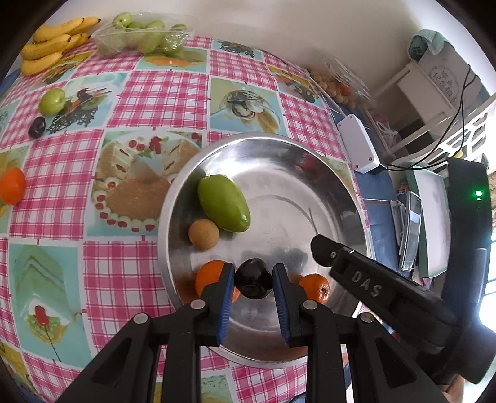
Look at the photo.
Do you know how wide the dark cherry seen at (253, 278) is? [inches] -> 0.9 in
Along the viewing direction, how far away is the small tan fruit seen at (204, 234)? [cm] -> 15.0 cm
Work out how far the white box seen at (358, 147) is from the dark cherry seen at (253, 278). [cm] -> 31.7 cm
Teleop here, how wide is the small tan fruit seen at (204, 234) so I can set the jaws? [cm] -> 2.5 cm
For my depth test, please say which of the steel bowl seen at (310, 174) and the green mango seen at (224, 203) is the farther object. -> the steel bowl
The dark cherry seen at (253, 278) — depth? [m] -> 0.118 m
